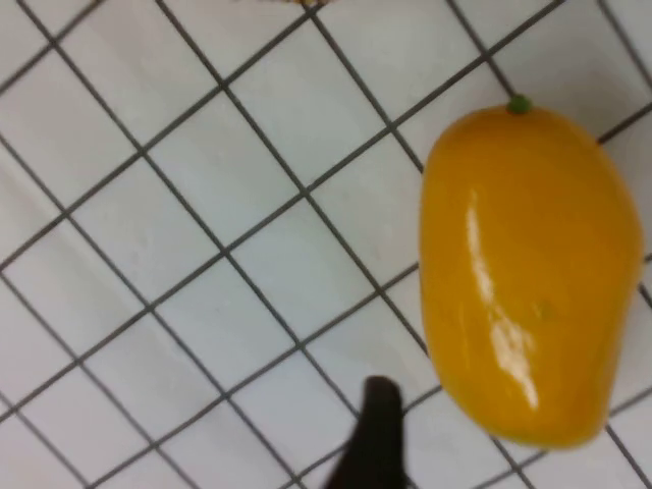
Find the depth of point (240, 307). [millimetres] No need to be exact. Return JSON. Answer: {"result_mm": 229}
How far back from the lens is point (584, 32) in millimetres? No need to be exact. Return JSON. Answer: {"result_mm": 187}
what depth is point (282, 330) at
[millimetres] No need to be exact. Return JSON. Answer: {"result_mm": 234}
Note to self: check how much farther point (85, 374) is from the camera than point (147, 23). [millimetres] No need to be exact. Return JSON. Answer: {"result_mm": 42}
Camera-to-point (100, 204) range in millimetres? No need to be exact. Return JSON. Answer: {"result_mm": 225}
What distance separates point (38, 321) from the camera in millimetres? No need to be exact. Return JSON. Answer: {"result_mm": 241}
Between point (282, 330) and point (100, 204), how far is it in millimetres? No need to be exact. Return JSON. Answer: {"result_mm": 82}
